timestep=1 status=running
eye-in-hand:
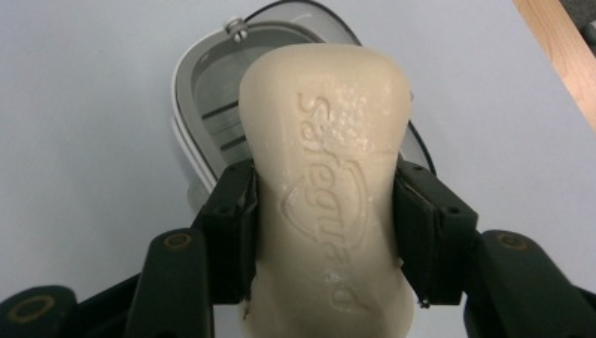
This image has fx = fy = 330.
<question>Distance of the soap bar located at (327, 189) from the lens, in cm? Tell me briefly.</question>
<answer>Roughly 8.0 cm.</answer>
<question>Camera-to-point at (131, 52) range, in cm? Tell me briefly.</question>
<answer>Roughly 18.2 cm from the viewpoint.</answer>
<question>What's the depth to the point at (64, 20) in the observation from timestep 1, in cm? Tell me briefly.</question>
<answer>Its depth is about 17.8 cm.</answer>
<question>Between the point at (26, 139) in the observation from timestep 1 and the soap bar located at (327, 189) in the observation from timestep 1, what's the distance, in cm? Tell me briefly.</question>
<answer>Around 17.6 cm, point to point.</answer>
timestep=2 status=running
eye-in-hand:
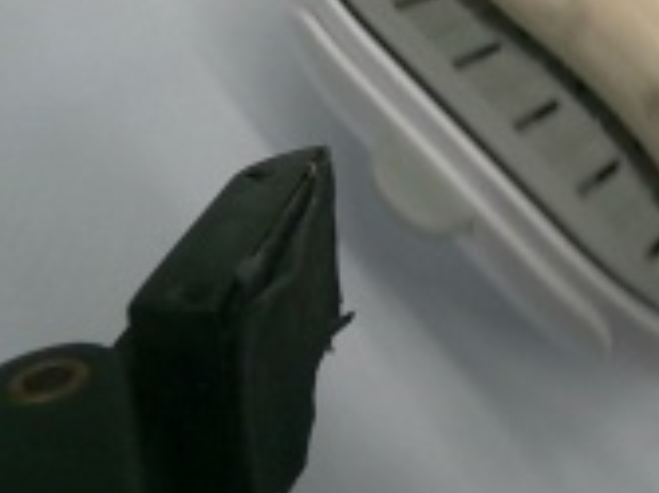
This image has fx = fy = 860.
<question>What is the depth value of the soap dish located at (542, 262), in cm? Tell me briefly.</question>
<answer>I'd say 13.8 cm.</answer>
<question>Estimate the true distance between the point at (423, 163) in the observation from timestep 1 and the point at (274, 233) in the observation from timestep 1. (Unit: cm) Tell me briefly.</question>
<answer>About 14.7 cm, straight-line.</answer>
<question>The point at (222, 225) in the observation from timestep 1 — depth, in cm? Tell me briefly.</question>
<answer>Looks like 7.1 cm.</answer>
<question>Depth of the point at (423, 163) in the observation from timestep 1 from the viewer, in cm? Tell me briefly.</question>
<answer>Roughly 20.1 cm.</answer>
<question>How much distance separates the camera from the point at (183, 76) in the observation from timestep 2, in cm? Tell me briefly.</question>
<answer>20.7 cm.</answer>
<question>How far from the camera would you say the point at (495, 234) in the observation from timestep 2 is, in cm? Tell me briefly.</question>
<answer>The depth is 14.2 cm.</answer>
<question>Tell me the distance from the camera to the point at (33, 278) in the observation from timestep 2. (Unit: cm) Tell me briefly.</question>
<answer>Depth: 20.0 cm.</answer>
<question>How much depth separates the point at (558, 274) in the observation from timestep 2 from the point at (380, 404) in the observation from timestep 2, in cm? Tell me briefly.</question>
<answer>About 4.9 cm further away.</answer>
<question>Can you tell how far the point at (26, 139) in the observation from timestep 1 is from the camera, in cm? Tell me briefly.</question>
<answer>It's 16.8 cm away.</answer>
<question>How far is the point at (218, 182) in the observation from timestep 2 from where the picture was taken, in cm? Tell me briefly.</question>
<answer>Depth: 20.0 cm.</answer>
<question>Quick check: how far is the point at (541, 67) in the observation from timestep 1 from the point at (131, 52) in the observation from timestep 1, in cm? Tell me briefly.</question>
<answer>Best guess: 26.8 cm.</answer>
